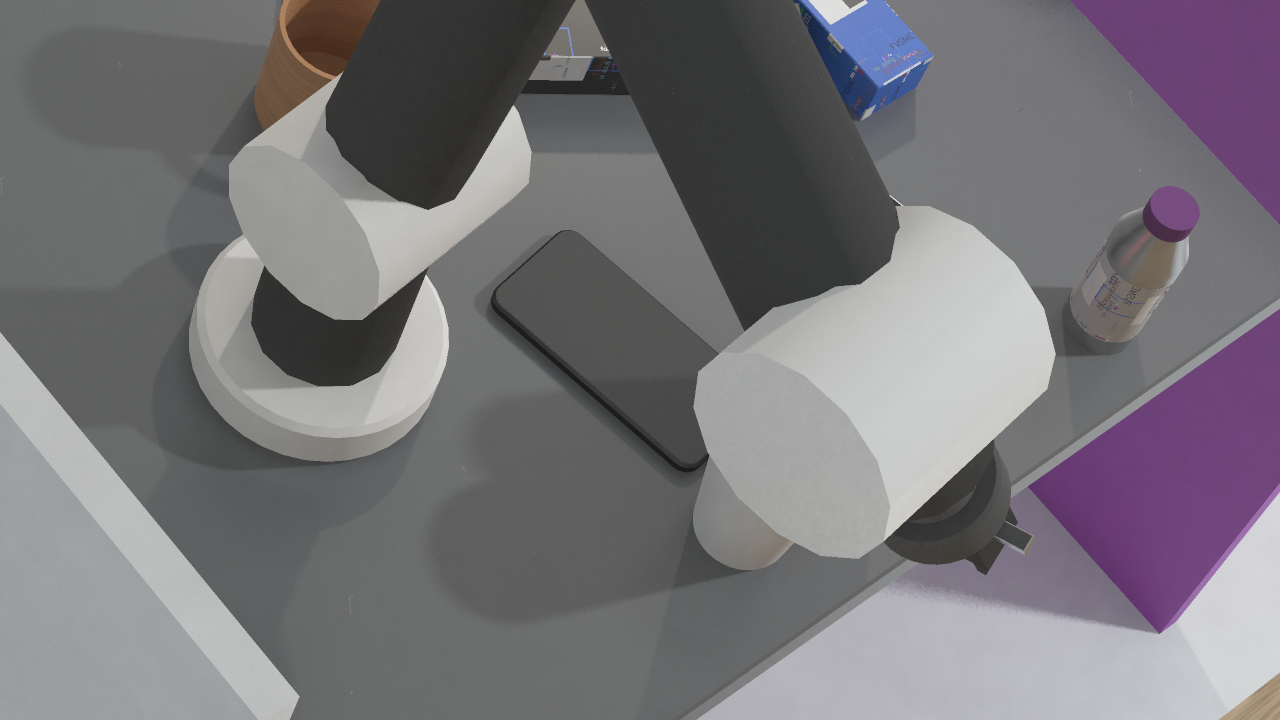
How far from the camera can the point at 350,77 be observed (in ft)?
6.872

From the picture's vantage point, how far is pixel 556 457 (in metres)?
2.348

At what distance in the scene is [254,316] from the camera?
229.2cm

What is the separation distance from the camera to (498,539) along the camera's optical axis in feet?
7.586

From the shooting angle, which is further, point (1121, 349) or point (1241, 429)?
point (1241, 429)

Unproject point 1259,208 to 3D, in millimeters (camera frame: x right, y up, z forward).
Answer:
(381, 93, 2567)

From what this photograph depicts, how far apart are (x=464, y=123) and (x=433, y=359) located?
11.15 inches

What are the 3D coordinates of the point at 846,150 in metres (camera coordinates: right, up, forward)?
(0.090, 0.091, 1.816)

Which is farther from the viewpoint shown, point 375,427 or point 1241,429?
point 1241,429

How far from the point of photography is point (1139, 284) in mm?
2414

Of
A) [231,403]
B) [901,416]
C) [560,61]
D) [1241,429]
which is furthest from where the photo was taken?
[1241,429]

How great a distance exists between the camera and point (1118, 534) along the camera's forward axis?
3.287 m

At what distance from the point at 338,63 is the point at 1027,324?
0.741 meters

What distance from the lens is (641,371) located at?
2382 millimetres

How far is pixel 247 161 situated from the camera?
2.151 meters

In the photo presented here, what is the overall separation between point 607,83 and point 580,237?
0.357 ft

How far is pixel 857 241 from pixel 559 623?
553mm

